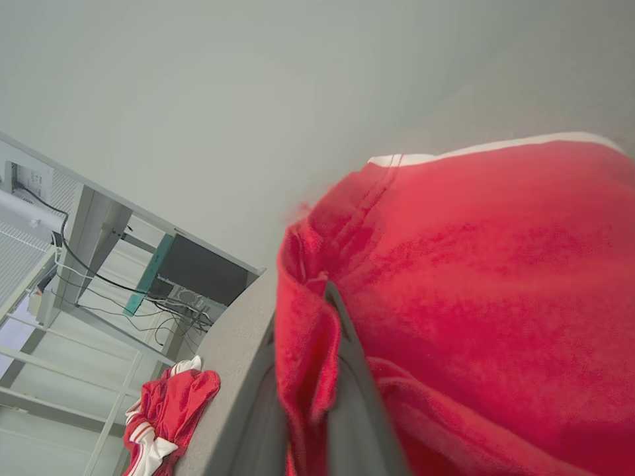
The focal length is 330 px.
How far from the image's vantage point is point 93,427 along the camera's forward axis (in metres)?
1.999

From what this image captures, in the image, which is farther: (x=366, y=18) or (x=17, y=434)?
(x=17, y=434)

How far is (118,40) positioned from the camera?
569 mm

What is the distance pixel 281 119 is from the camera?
0.651 metres

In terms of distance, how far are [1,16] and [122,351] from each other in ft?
7.531

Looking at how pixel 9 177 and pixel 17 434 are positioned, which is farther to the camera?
pixel 17 434

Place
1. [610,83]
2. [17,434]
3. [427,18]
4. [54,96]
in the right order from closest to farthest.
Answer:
[610,83]
[427,18]
[54,96]
[17,434]

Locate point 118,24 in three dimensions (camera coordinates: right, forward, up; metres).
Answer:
(-0.334, 0.552, 0.357)

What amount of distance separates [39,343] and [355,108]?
8.393 ft

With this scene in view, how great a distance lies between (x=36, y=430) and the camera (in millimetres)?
1810

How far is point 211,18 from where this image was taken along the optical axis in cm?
54.3

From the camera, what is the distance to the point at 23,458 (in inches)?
67.34

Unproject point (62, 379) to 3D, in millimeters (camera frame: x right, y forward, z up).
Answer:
(-1701, 2012, -938)

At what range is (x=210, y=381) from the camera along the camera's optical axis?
0.402m

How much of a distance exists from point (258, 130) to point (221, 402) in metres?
0.509

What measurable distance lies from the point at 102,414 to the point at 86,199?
6.427 ft

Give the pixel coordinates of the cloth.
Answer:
[511,297]

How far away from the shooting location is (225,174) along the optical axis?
2.442 feet
